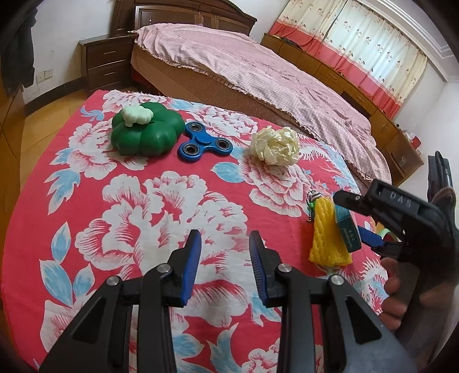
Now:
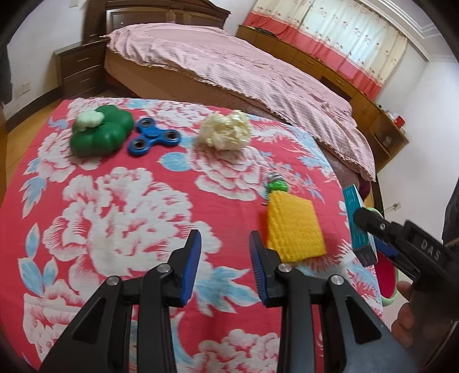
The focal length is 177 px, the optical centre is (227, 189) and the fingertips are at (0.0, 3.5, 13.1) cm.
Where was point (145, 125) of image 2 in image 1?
[195, 130]
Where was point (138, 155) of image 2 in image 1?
[190, 161]
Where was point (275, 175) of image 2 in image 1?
[316, 193]
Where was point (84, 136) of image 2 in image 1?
[130, 132]
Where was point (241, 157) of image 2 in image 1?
[287, 173]
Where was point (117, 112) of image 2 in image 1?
[166, 111]
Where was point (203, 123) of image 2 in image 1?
[254, 135]
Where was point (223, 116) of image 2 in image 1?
[274, 131]
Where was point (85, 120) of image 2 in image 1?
[135, 115]
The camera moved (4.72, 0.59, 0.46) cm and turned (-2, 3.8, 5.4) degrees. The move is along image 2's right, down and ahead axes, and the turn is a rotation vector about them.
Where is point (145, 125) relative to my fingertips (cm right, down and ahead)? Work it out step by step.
In image 1: (195, 130)
Lens distortion: too large to triangulate
Depth: about 21.1 cm
Right of the camera: about -11.1 cm
Down from the camera: about -8.7 cm
Offset = (right, down, depth) - fingertips = (-11.1, -8.7, 21.1) - (0.0, 3.5, 13.1) = (-11.1, -12.2, 8.0) cm
Between the fingers? no
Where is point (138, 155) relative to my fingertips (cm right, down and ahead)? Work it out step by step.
In image 1: (190, 161)
Lens distortion: too large to triangulate
Depth: about 18.9 cm
Right of the camera: about -10.6 cm
Down from the camera: about -4.0 cm
Offset = (right, down, depth) - fingertips = (-10.6, -4.0, 18.9) - (0.0, 3.5, 13.1) = (-10.6, -7.5, 5.8) cm
Between the fingers? no
